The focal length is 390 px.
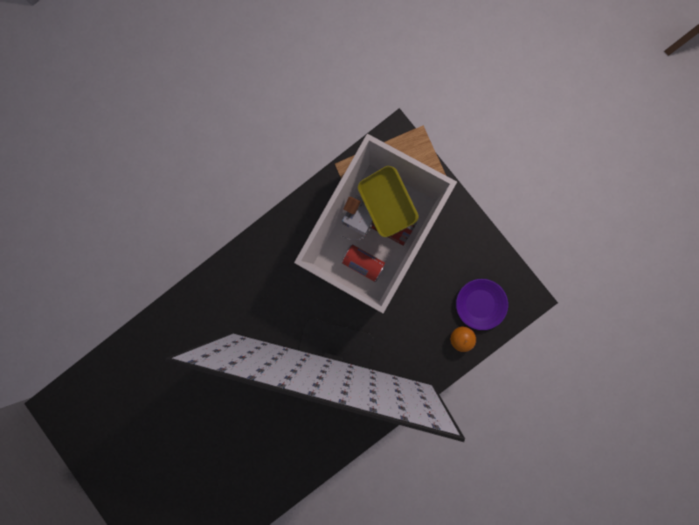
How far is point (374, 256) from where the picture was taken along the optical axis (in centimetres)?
117.5

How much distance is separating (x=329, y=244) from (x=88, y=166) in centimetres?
158.8

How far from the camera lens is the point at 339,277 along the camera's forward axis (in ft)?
4.003

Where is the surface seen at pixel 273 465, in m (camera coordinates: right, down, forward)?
(-0.235, 0.621, 1.212)

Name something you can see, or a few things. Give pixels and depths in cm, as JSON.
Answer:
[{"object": "plate", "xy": [481, 304], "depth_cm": 119.3}, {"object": "tray", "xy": [388, 201], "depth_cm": 105.8}, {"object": "box", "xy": [358, 219], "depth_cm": 109.0}, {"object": "can", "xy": [363, 262], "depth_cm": 115.2}]

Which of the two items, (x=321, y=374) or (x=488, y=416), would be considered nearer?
(x=321, y=374)

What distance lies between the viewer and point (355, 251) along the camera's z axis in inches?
45.64

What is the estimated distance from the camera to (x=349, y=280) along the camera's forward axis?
1.218 meters

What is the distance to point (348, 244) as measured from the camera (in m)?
1.223

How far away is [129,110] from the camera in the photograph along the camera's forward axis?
6.704 feet

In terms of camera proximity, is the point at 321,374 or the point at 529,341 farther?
the point at 529,341

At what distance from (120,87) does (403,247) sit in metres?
1.812

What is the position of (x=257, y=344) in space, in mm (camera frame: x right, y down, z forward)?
(-247, 219, 1059)

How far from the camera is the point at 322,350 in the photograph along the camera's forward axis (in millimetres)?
1208

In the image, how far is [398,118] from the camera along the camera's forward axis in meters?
1.235

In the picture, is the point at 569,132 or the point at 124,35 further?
the point at 124,35

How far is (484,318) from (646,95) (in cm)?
157.6

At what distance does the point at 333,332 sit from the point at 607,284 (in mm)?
1442
